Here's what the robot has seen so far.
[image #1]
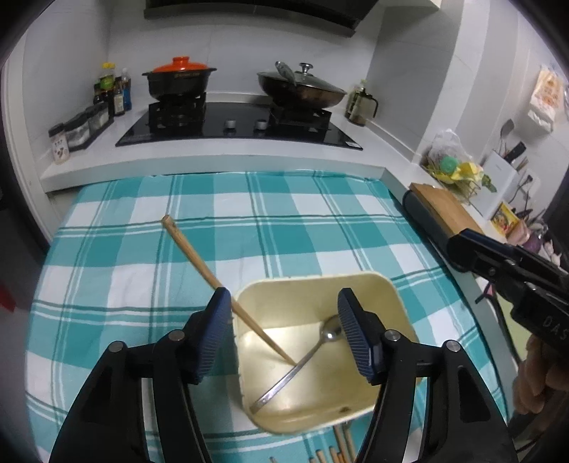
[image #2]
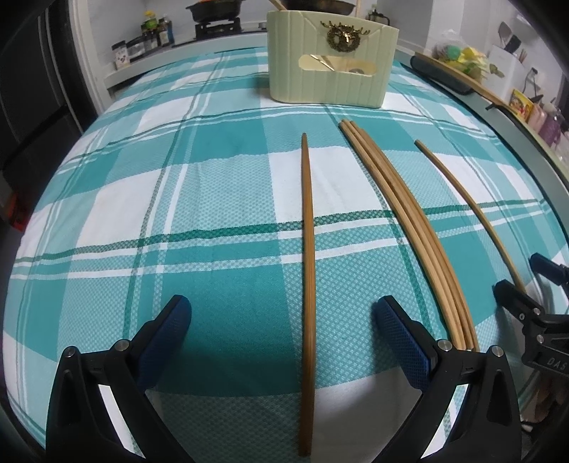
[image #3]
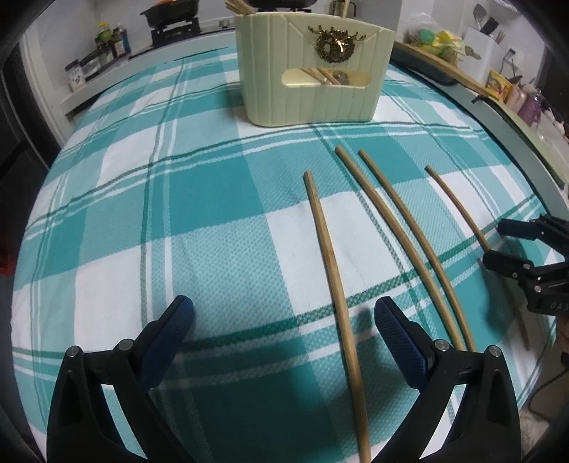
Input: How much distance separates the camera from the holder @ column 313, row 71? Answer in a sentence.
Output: The holder @ column 313, row 71 sits about 17.3cm away.
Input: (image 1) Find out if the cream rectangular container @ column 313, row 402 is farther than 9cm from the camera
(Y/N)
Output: Y
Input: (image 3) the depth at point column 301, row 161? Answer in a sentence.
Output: Its depth is about 18.2cm.
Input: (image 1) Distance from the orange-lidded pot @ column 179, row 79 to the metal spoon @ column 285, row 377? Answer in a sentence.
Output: I'd say 72.6cm.
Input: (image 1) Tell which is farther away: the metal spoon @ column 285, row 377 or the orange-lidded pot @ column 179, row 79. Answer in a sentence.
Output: The orange-lidded pot sits farther back.
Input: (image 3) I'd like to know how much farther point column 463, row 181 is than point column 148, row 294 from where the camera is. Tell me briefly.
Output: 6.3cm farther.
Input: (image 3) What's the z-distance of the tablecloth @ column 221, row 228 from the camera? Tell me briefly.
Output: Estimated at 14.8cm.
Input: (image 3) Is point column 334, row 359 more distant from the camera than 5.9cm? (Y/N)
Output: Y
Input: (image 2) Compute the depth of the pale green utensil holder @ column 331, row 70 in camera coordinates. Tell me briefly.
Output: 19.7cm.
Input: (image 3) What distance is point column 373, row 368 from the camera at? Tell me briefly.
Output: Estimated at 10.2cm.
